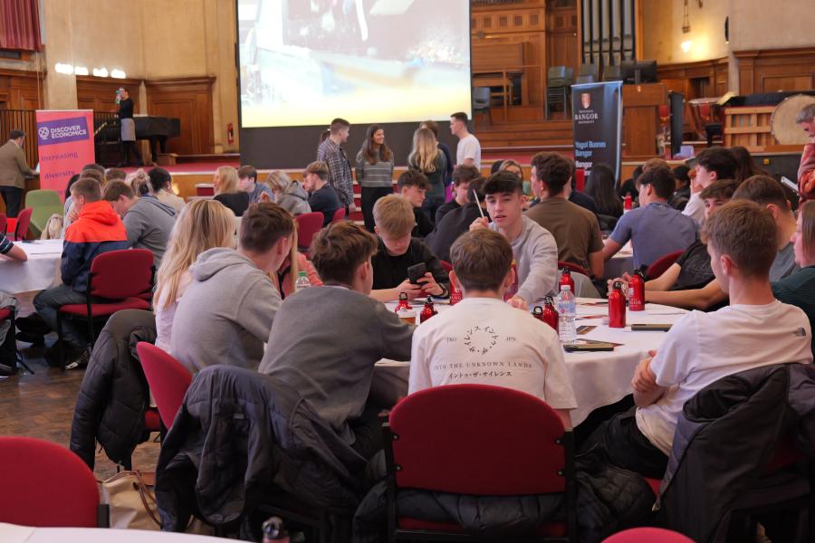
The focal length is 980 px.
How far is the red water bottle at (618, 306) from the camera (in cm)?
364.8
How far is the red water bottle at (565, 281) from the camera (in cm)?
421.9
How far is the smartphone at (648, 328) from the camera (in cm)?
363.7
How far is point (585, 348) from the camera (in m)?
3.354
